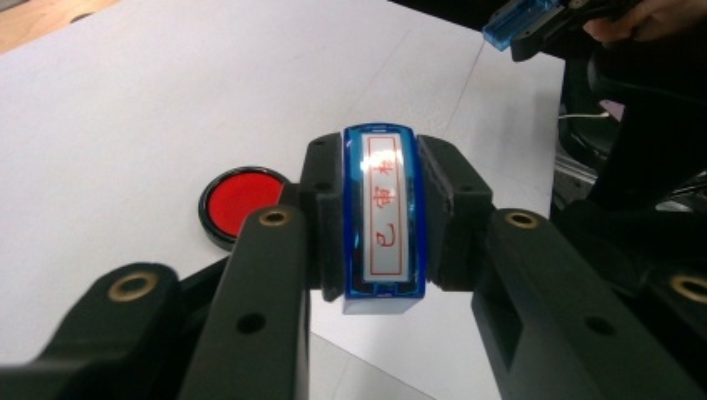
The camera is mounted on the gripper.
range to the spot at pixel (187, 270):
231 mm
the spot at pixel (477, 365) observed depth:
222 mm
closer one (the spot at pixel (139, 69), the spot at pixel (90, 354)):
the spot at pixel (90, 354)
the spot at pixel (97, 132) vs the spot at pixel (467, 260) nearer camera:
the spot at pixel (467, 260)
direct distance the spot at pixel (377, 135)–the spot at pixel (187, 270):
180 mm
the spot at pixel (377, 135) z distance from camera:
107 mm
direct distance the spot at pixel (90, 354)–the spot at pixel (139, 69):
367 mm
